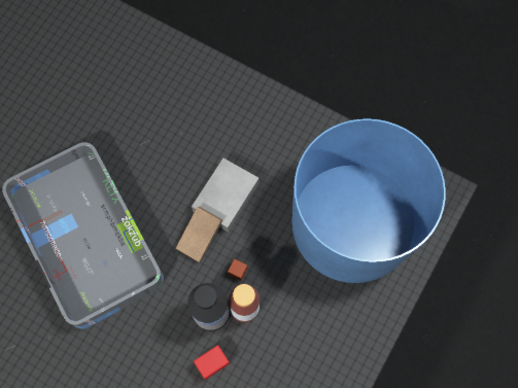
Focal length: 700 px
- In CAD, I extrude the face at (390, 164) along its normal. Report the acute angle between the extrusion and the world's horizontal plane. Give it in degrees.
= 2
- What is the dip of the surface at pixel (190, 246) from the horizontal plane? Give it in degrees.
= 24
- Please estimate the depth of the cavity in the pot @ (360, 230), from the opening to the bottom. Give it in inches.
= 6.2
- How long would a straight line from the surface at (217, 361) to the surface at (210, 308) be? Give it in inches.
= 4.4
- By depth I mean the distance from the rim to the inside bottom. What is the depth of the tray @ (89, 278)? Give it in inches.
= 1.5
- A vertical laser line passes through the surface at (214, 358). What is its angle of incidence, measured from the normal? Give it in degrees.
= 0
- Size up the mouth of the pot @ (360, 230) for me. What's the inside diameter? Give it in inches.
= 7.9
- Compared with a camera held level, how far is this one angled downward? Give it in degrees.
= 71
